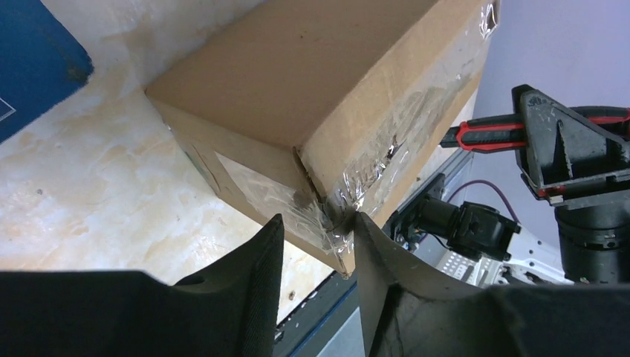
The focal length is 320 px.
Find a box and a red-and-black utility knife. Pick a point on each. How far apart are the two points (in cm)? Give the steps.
Box: pixel (309, 108), depth ~ 11.8 cm
Red-and-black utility knife: pixel (492, 134), depth ~ 28.0 cm
Difference across the image ~ 15.6 cm
Depth difference = 28.0 - 11.8 = 16.2 cm
Distance = sqrt(difference across the image**2 + depth difference**2) = sqrt(15.6**2 + 16.2**2) = 22.5 cm
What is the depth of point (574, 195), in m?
0.261
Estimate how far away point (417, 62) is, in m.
0.149
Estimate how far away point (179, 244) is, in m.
0.224
